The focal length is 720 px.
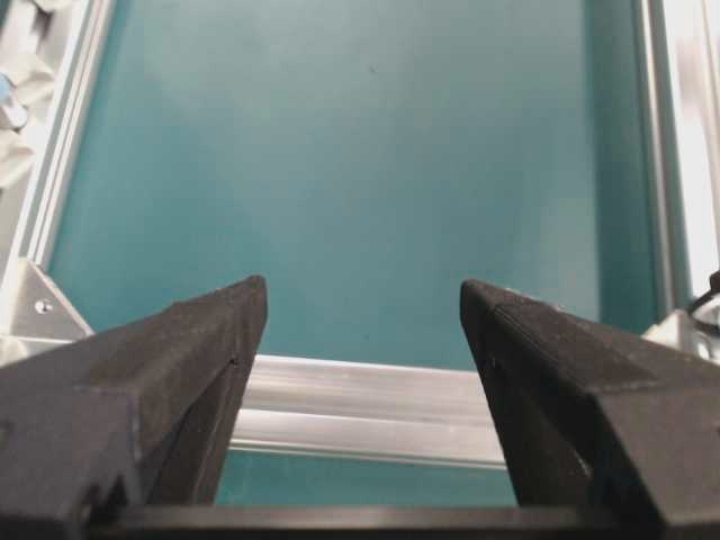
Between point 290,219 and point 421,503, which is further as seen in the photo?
point 290,219

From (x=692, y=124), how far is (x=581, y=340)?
0.707 ft

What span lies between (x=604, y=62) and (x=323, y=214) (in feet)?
0.489

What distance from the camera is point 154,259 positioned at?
281 mm

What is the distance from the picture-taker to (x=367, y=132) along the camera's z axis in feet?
1.002

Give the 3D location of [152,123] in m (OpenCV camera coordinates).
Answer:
(-0.082, -0.060, 0.302)

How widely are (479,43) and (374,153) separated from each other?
7.6 centimetres

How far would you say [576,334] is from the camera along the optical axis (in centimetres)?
11.5

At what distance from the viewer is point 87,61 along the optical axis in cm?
29.3

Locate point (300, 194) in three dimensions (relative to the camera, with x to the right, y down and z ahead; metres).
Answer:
(-0.019, -0.029, 0.294)

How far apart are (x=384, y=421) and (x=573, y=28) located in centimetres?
20.9

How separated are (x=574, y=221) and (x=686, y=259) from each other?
0.157ft

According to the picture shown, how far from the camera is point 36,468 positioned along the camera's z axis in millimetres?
80

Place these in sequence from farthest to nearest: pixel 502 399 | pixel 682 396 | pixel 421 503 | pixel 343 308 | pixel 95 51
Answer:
1. pixel 95 51
2. pixel 343 308
3. pixel 421 503
4. pixel 502 399
5. pixel 682 396

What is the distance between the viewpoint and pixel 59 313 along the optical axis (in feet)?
0.814

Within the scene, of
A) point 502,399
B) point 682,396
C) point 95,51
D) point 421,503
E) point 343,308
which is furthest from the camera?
point 95,51

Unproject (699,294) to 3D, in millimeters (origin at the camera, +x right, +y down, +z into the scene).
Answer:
(124, 10, 252)

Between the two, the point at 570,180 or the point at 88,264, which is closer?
the point at 88,264

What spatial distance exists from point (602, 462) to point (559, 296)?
0.200m

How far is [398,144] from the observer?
0.997 ft

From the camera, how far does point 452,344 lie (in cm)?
27.3

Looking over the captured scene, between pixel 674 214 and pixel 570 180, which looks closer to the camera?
pixel 674 214

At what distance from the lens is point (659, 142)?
299mm
